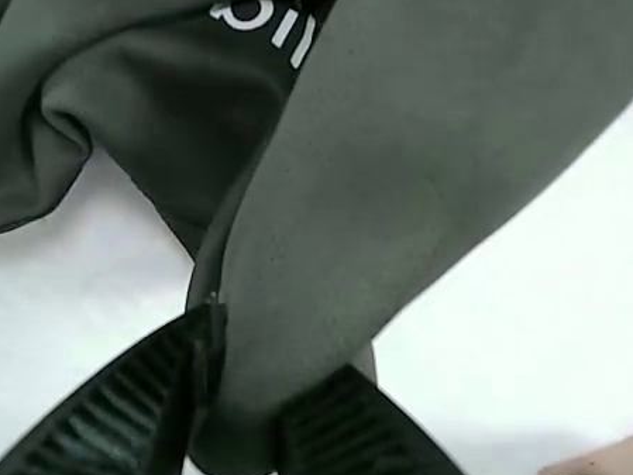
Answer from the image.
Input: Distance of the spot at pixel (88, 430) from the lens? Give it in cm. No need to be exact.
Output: 9 cm.
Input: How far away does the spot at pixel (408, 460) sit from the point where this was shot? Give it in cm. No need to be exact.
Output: 9 cm.
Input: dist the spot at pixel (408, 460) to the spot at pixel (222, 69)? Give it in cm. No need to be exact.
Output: 9 cm.
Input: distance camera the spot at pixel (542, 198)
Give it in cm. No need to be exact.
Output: 18 cm.
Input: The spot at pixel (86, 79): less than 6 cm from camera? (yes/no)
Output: No.
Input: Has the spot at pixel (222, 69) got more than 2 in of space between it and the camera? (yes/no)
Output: Yes.
